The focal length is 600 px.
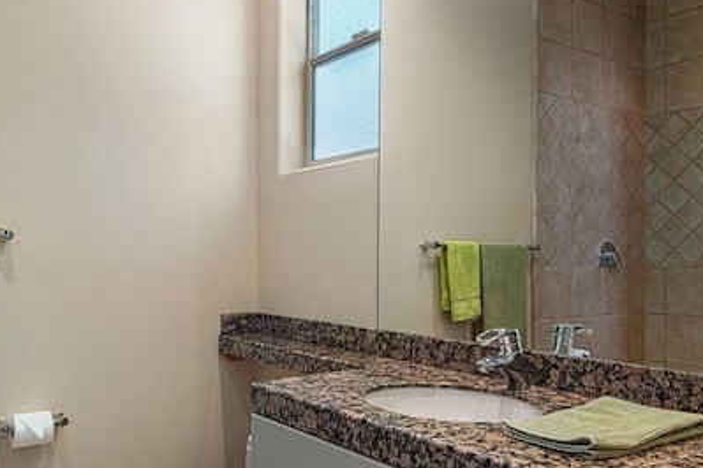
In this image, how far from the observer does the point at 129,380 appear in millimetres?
1983

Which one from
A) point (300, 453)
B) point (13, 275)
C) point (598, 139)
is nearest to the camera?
point (300, 453)

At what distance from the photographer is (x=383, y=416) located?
1126mm

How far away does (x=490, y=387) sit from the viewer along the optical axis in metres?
1.46

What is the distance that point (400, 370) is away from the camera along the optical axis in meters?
1.65

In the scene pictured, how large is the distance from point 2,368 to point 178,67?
117 cm

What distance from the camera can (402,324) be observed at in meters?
1.84

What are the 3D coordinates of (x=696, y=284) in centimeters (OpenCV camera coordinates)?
(69, 10, 130)

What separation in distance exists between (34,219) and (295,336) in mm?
958

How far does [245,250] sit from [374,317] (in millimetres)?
667

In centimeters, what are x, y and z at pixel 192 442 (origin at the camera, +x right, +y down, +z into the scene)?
(-58, 77, 214)

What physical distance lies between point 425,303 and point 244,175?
3.02ft

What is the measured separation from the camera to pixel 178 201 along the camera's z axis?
212 centimetres

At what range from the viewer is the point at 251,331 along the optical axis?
2.28 m

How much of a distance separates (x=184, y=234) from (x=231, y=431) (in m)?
0.78

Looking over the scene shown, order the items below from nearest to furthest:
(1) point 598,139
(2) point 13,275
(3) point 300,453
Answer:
(3) point 300,453, (1) point 598,139, (2) point 13,275

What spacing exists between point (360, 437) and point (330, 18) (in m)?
1.65

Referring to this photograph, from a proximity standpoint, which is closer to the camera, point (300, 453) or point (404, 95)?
point (300, 453)

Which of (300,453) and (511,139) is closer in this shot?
(300,453)

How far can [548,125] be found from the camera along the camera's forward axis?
5.09 ft

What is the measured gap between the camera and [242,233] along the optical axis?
2.31m

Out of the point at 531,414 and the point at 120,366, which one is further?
the point at 120,366

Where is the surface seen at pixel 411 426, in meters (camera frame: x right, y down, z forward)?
(0.10, 0.34, 1.06)
